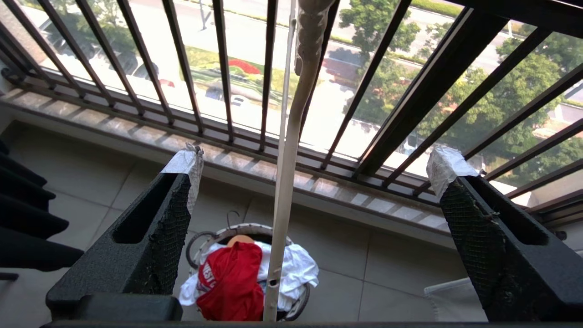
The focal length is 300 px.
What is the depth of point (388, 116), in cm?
88.0
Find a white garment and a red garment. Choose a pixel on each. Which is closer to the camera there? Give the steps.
White garment: pixel (300, 270), depth ~ 94.2 cm
Red garment: pixel (231, 302), depth ~ 85.2 cm
Comparison: 85.2 < 94.2
Closer: red garment
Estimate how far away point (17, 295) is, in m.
1.148
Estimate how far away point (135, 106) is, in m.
1.138
